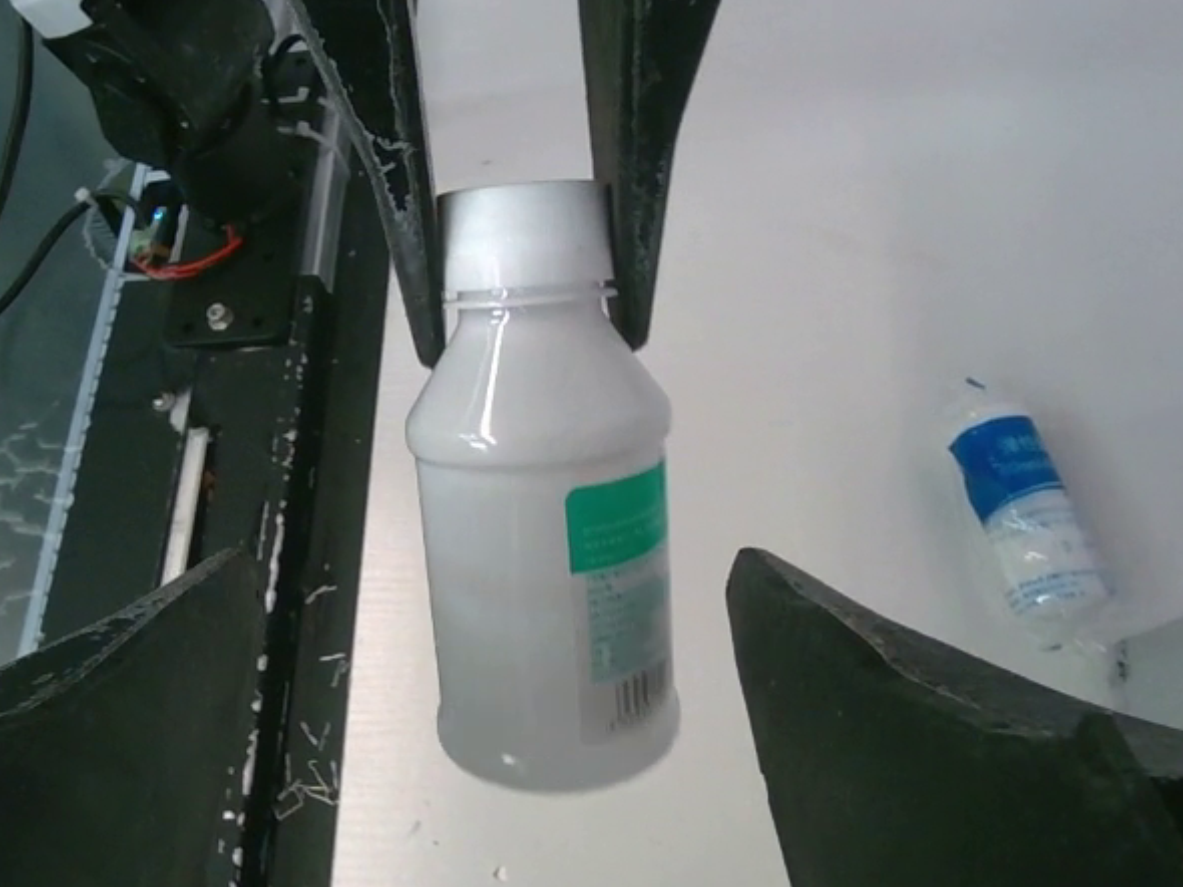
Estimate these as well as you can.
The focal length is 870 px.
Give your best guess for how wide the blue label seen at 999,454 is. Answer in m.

0.031

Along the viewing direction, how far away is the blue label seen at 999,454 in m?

0.333

